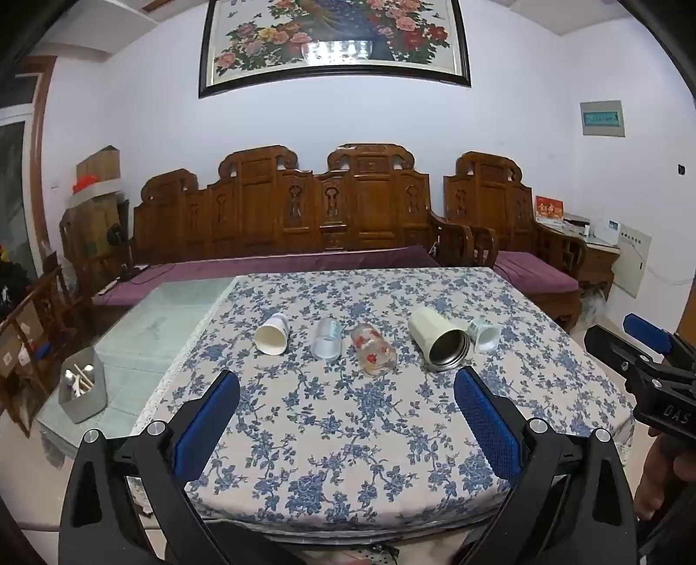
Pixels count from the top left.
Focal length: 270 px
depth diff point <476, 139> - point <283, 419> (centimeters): 101
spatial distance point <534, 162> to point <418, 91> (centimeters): 97
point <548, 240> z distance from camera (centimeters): 134
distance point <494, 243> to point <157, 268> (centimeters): 195
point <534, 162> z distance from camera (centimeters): 141
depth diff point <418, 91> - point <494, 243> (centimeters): 27
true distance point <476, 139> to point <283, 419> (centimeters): 185
